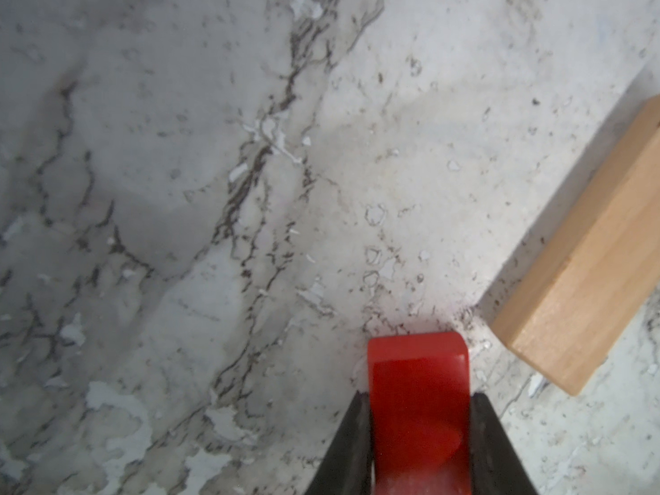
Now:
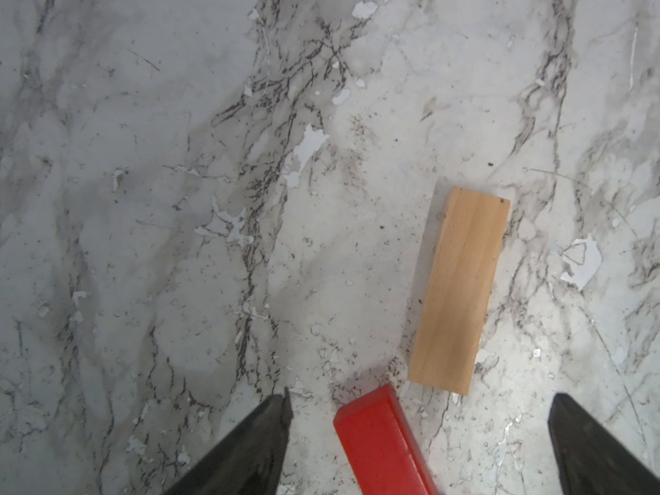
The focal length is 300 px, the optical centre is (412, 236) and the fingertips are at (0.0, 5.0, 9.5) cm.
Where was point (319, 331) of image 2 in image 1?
[378, 221]
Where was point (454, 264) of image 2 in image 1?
[642, 205]
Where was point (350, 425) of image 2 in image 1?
[393, 376]
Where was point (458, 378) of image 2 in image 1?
[580, 368]
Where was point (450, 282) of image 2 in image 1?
[624, 229]
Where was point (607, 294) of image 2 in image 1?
out of view
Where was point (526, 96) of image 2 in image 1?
out of view
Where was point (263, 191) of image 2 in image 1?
out of view
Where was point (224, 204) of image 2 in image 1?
out of view
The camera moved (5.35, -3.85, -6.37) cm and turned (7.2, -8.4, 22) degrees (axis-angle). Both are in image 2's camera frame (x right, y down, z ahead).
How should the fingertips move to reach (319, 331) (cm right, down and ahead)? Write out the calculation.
Match in image 1: (378, 221)
Lens distortion: small
Without the rotation = (378, 221) rotated by (-7.2, 8.4, -22) degrees = (425, 263)
Parallax in x = 425 - 319 = 106 px
Pixels from centre = 425 - 412 = 13 px
Depth = (focal length × move right - pixels from centre × move ahead) / parallax = (300 × 5.35 - 13 × (-6.37)) / 106 = (1605 - (-82.81)) / 106 = 1687.81 / 106 = 15.9 cm
Right of the camera ≈ -4.9 cm
Down from the camera ≈ 4.7 cm
Offset = (right, down, depth) - fingertips = (-4.9, 4.7, 15.9) - (0.0, 5.0, 9.5) = (-4.9, -0.3, 6.4) cm
Between the fingers? no
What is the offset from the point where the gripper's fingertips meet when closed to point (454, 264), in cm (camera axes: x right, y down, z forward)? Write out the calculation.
Match in image 1: (642, 205)
Lens distortion: small
Without the rotation = (642, 205) rotated by (-7.2, 8.4, -22) degrees = (687, 139)
Parallax in x = 687 - 454 = 233 px
Pixels from centre = 687 - 412 = 275 px
Depth = (focal length × move right - pixels from centre × move ahead) / parallax = (300 × 5.35 - 275 × (-6.37)) / 233 = (1605 - (-1751.75)) / 233 = 3356.75 / 233 = 14.4 cm
Right of the camera = (x - centre x) × depth / focal length = (454 - 412) × 14.4 / 300 = 2.0 cm
Down from the camera = (y - centre y) × depth / focal length = (264 - 236) × 14.4 / 300 = 1.3 cm
Offset = (right, down, depth) - fingertips = (2.0, 1.3, 14.4) - (0.0, 5.0, 9.5) = (2.0, -3.7, 4.9) cm
Between the fingers? no
